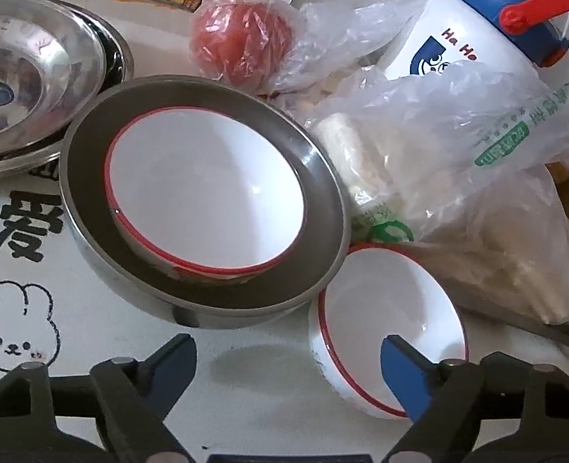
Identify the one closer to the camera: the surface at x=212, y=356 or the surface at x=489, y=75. surface at x=212, y=356
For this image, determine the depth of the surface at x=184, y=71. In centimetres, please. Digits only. 27.5
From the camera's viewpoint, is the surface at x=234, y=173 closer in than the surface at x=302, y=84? yep
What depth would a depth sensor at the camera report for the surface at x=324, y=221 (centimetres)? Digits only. 18.2
